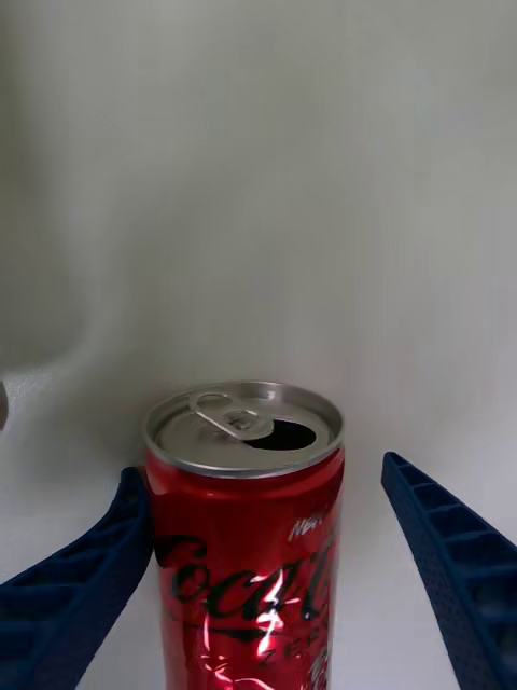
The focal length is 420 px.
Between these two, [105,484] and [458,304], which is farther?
[458,304]

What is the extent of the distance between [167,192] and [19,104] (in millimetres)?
40

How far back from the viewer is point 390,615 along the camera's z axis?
0.631 feet

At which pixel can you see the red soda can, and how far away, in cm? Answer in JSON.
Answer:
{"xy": [248, 539], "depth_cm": 10.2}

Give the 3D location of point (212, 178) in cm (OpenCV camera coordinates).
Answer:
(-1.3, -4.8, 12.0)

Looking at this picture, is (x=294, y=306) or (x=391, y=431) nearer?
(x=294, y=306)

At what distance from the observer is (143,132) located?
0.112 meters

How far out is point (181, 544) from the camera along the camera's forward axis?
10.7cm

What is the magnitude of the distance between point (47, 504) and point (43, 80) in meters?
0.118

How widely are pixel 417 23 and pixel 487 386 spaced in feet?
0.430

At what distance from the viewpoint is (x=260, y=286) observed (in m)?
0.132

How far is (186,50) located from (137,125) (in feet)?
0.077

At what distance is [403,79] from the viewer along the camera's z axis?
129 mm

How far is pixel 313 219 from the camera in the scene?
132mm

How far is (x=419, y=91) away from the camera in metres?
0.131

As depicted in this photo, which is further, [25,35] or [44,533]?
[44,533]

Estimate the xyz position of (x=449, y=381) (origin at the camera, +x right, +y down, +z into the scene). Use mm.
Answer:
(76, 14, 165)

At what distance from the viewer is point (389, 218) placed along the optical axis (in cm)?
13.9
